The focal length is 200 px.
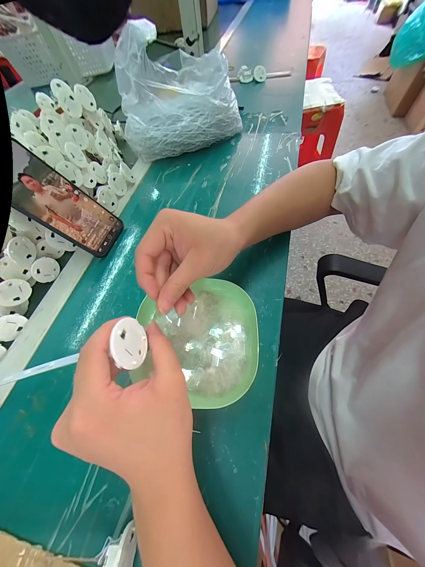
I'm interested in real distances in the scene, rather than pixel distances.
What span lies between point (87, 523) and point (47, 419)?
10.6 cm

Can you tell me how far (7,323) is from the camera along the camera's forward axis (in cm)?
26.9

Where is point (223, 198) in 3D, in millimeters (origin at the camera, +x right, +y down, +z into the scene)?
(20, -161, 380)

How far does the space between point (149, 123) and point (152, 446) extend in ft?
1.640

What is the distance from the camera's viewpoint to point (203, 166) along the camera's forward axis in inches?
16.49

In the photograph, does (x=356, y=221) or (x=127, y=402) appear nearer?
(x=127, y=402)

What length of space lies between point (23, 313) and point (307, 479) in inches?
20.54

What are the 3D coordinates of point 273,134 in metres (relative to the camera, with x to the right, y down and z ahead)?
(0.144, -0.348, 0.468)

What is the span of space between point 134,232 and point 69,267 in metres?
0.116

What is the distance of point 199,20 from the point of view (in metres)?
0.516

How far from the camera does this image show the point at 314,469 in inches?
12.98

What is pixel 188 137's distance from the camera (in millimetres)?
405

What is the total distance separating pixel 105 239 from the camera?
322 millimetres

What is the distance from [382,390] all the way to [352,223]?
231mm

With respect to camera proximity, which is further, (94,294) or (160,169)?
(160,169)

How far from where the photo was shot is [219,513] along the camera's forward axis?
17.8cm

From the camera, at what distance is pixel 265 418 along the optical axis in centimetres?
21.0

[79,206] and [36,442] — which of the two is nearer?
[36,442]

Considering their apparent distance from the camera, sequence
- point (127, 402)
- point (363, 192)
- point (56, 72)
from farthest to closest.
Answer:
1. point (56, 72)
2. point (363, 192)
3. point (127, 402)

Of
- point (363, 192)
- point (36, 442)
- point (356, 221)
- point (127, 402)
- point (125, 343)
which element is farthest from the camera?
point (356, 221)

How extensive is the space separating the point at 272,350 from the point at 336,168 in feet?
0.865

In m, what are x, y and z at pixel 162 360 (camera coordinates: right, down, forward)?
(-0.041, 0.063, 0.162)

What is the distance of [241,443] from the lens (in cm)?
20.2
